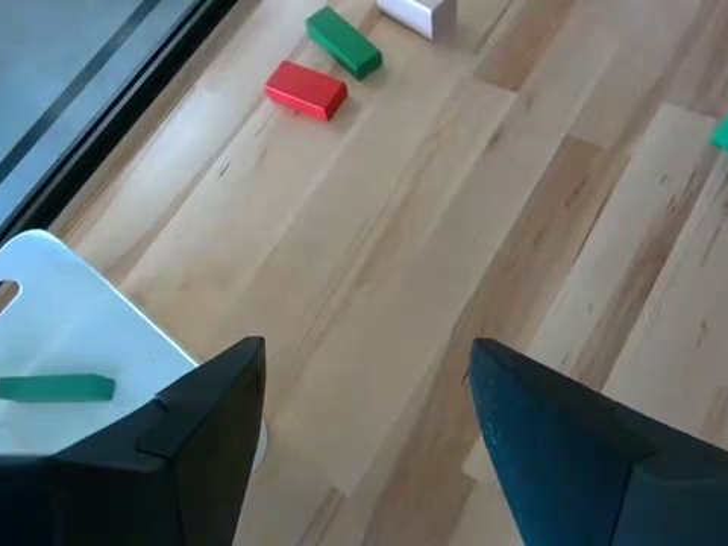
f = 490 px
For this image, determine the depth of the surface at (120, 381).
=> 322 millimeters
What's farther from the viewpoint: the surface at (302, 31) or the surface at (320, 524)?
=> the surface at (302, 31)
If I drew a straight line from the surface at (120, 381) to the surface at (531, 143), how long would it be?
=> 327 millimeters
How far away from the viewer does the surface at (99, 169) sit?
=> 401 millimeters
Find the depth of the surface at (531, 143).
=> 350 millimeters
how far the surface at (99, 169) from the surface at (288, 281)
=> 207 millimeters
Find the real distance, not the image one, between the surface at (320, 524) and the surface at (302, 31).
=> 385 millimeters
Give the depth of the surface at (288, 281) relative to the camera.
=> 337 millimeters
